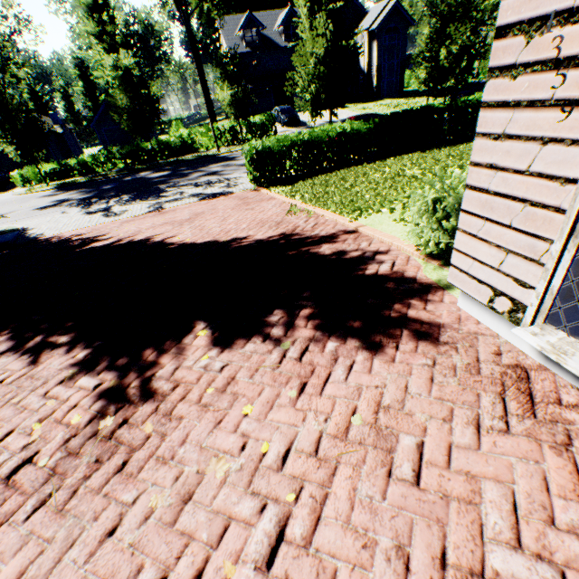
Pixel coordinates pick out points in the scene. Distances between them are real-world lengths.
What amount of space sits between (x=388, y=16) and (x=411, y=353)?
146 feet

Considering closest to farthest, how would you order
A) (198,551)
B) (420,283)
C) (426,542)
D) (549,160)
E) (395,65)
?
(426,542)
(198,551)
(549,160)
(420,283)
(395,65)

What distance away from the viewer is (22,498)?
2.12 m

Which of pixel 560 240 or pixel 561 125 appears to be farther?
pixel 560 240

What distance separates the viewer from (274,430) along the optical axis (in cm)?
226

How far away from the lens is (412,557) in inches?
60.0

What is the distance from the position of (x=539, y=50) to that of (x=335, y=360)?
8.40 ft

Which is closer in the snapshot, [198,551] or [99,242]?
[198,551]

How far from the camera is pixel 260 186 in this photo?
12.7 metres

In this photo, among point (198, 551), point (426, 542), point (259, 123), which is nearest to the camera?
point (426, 542)

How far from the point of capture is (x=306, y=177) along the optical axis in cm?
1275

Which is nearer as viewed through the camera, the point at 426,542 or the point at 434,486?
the point at 426,542

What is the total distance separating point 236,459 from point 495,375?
7.02 feet

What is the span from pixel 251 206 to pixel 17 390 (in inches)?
298

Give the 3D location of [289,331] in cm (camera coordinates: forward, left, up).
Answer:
(323, -1, -47)

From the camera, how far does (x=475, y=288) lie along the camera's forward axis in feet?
8.77

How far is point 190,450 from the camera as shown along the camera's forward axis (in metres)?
2.22

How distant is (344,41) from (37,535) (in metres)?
17.5

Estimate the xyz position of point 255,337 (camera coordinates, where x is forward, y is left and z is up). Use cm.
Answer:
(323, 38, -54)

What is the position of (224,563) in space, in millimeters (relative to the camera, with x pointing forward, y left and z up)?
(1624, 363, -1535)

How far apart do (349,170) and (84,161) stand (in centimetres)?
2298

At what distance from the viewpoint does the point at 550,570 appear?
1.41m

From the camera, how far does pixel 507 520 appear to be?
5.21ft
